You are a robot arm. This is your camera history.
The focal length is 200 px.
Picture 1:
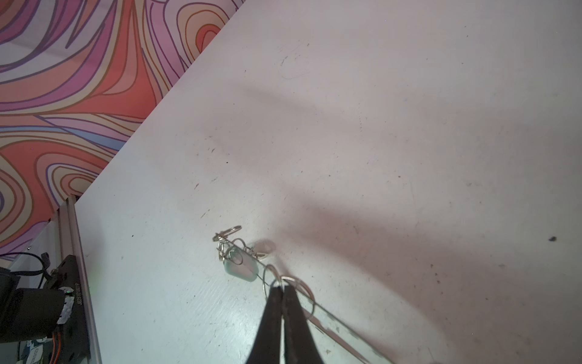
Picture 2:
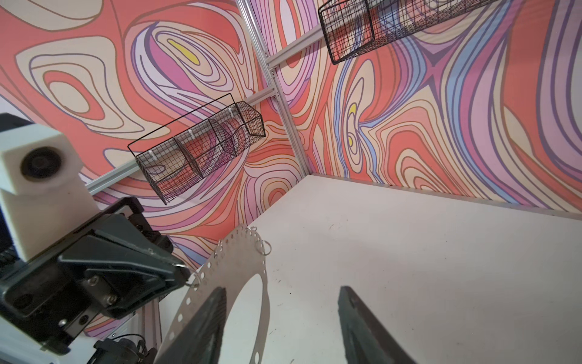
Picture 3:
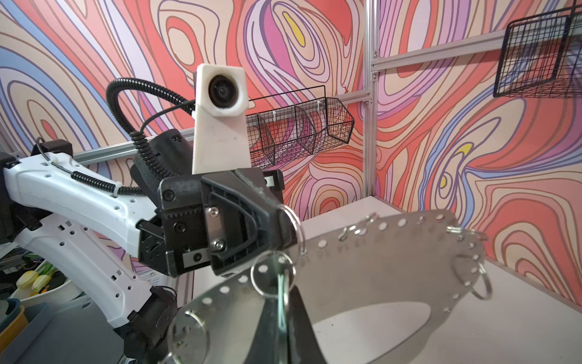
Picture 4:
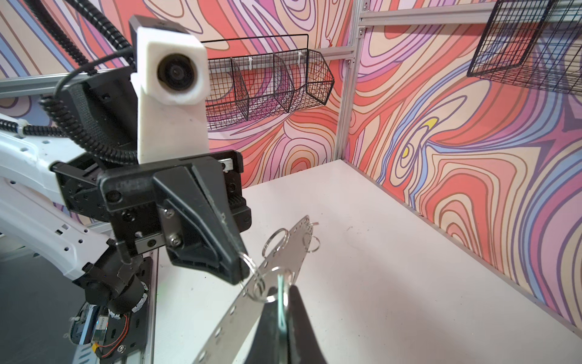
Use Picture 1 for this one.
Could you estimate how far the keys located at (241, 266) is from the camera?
237 millimeters.

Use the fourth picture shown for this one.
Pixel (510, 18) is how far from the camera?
371 millimeters.

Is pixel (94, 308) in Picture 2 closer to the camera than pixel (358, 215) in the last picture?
Yep.

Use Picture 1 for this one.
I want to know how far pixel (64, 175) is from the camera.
502 millimeters.

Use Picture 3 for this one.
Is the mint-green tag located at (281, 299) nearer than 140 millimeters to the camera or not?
Yep.

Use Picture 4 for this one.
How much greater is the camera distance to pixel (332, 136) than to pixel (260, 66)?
272 millimeters.

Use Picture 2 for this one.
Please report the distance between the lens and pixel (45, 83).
496 millimeters.

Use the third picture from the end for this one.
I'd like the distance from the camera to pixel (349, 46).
538 millimeters.

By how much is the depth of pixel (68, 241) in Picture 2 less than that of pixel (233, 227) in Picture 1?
117 millimeters.

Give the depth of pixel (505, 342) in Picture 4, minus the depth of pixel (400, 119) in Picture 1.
129 millimeters.

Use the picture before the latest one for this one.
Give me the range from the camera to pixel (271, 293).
86 millimeters.

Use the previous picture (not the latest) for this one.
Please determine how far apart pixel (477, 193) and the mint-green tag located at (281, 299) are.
671 millimeters.

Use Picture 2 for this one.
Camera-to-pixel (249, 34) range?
756 millimeters.

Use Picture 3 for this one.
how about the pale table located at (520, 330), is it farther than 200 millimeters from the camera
Yep.

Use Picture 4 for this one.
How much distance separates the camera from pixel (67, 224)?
324 millimeters.

